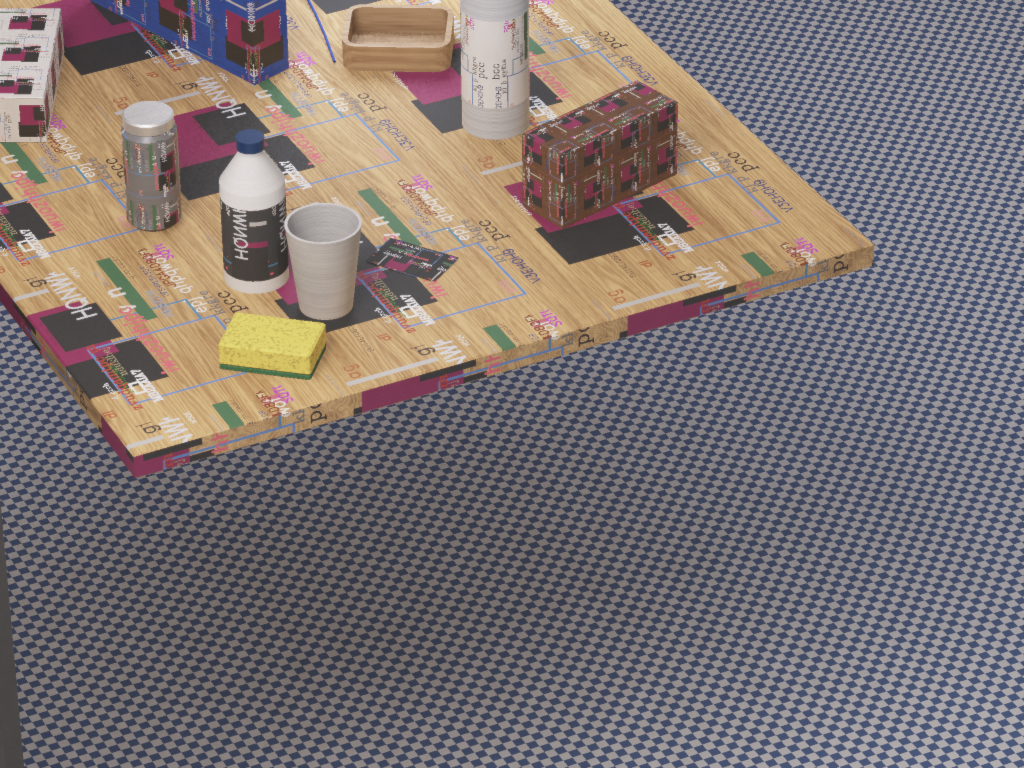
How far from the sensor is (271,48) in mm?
5049

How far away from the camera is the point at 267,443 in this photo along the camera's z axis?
231.86 inches

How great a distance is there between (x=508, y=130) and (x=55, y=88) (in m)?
0.524

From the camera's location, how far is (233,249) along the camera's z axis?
15.313ft

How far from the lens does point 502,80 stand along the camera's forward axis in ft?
16.102

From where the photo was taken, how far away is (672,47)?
676.1 cm

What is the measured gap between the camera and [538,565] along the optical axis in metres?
5.657

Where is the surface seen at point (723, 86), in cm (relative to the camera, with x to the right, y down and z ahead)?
(31.8, -44.7, 666.2)

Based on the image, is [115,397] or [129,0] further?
[129,0]

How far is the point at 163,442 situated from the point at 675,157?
73.6 centimetres

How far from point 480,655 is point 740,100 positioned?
141.0 centimetres

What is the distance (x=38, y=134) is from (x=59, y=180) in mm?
87

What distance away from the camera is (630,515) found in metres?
5.747

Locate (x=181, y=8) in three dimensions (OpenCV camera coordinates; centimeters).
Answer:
(-38.0, -43.1, 509.4)

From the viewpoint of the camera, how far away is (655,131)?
15.839ft

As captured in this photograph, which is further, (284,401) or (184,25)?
(184,25)

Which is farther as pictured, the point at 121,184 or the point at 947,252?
the point at 947,252
